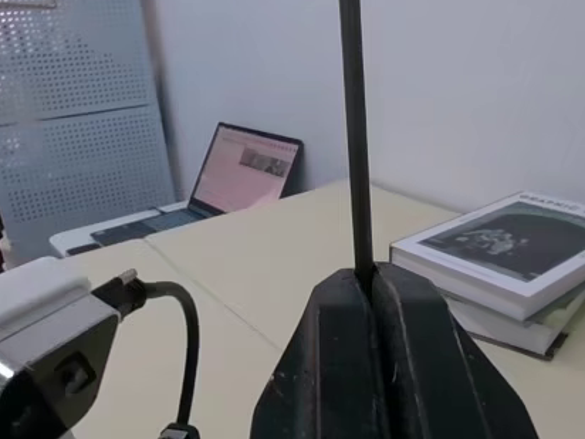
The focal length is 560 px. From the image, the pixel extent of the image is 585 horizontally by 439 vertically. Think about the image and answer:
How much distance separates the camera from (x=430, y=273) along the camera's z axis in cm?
51.9

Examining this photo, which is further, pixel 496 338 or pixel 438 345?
pixel 496 338

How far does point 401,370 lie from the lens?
6.8cm

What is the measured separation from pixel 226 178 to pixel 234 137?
92 millimetres

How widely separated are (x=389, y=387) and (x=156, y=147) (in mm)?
1574

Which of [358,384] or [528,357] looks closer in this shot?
[358,384]

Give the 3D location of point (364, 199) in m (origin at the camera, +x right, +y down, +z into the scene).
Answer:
(0.013, -0.004, 0.101)

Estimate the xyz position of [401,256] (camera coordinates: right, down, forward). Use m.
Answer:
(0.107, 0.037, 0.549)

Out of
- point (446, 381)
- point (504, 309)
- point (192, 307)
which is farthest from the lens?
point (504, 309)

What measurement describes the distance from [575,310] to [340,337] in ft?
1.622

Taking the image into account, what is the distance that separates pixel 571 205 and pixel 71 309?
0.587 meters

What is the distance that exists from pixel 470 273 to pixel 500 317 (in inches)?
1.78

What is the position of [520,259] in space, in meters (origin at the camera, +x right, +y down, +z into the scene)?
(0.207, 0.036, 0.501)

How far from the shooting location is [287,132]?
1077 millimetres

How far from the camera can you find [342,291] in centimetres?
8.2

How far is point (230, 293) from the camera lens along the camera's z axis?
59.8cm

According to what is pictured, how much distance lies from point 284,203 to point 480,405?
2.556 feet

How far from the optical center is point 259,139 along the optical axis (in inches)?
44.97

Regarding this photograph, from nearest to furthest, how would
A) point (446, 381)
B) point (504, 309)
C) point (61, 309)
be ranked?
point (446, 381) → point (61, 309) → point (504, 309)

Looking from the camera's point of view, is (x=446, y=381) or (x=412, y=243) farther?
(x=412, y=243)

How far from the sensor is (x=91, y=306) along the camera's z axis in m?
0.156

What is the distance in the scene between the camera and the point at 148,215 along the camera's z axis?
1274 millimetres

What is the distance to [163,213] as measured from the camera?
1273mm
